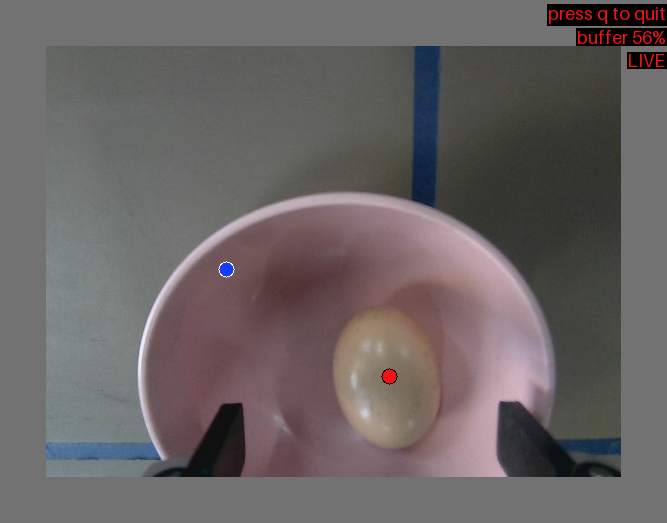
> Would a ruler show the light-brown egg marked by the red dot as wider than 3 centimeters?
yes
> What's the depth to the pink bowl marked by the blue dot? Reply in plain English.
Depth: 14.2 centimeters.
